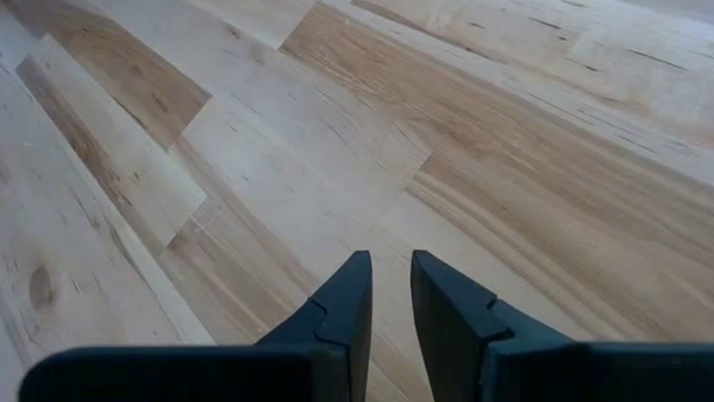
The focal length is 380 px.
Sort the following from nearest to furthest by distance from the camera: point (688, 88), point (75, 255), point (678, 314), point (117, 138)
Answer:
point (678, 314)
point (688, 88)
point (75, 255)
point (117, 138)

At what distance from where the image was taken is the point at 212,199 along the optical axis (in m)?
0.20

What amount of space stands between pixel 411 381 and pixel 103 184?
0.717 ft

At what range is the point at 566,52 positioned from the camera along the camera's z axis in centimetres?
15.8

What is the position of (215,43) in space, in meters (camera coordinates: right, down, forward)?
(-0.091, -0.101, 0.245)

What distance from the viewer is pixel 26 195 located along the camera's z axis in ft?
0.86

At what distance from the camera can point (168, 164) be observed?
222 millimetres

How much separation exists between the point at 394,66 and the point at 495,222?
92 millimetres

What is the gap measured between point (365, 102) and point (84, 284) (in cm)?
18.6

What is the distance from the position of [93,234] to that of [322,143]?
0.498 feet

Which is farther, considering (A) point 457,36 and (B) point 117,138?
(B) point 117,138

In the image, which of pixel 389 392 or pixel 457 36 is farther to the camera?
pixel 457 36

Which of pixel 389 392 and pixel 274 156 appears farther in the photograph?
pixel 274 156

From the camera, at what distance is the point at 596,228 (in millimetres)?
133

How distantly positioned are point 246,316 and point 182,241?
0.06m

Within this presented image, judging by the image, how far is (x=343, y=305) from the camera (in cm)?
7.2

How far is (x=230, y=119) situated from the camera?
21.6 centimetres

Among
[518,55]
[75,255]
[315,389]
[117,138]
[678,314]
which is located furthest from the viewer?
[117,138]

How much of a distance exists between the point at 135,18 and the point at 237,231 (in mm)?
218

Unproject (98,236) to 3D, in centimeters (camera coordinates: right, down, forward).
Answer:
(-15.2, 2.1, 22.3)

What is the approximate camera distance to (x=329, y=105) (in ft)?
0.63

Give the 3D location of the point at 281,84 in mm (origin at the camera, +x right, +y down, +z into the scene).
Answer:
(-42, -64, 210)

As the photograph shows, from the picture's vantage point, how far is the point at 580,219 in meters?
0.14
